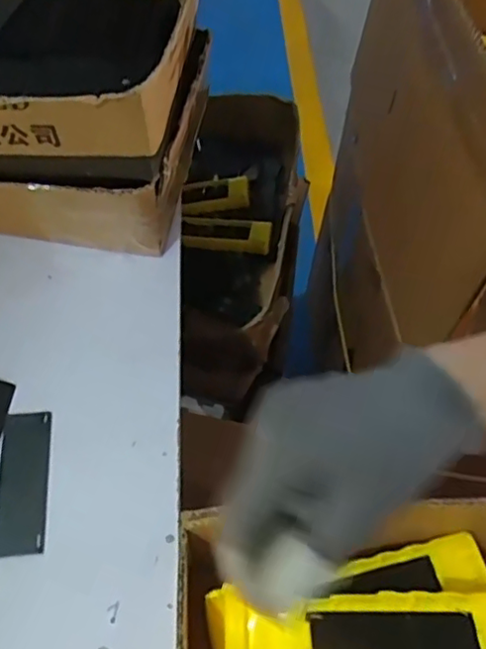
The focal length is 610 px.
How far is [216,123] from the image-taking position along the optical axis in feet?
2.84

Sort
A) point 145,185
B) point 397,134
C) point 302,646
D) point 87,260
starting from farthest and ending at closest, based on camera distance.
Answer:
1. point 397,134
2. point 87,260
3. point 145,185
4. point 302,646

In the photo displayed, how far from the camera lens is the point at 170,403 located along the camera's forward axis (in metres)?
0.42

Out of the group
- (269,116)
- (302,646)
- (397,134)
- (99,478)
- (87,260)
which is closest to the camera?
(302,646)

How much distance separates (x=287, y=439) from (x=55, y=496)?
0.18 metres

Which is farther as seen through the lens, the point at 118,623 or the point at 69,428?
the point at 69,428

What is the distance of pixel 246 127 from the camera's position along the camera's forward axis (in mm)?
861

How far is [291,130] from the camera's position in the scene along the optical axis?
33.30 inches

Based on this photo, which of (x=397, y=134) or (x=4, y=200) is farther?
(x=397, y=134)

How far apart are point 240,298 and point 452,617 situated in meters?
0.42

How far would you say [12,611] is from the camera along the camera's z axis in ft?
1.12

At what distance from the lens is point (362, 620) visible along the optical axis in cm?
34.9

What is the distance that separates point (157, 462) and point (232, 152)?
1.937 feet

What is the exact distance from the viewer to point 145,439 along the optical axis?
0.40m

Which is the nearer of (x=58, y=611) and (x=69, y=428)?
(x=58, y=611)

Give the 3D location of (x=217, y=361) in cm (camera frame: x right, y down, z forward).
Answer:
(-2.8, 3.9, 65.5)

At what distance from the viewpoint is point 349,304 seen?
2.664 ft

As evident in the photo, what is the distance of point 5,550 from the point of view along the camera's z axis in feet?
1.17

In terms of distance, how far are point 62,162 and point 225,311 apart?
1.081 feet

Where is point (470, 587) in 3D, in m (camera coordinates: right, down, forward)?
(0.136, 0.157, 0.377)

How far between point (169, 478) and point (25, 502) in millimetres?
91

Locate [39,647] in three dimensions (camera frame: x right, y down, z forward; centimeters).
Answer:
(-11.3, 17.8, 33.3)

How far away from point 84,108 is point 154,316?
0.16 m
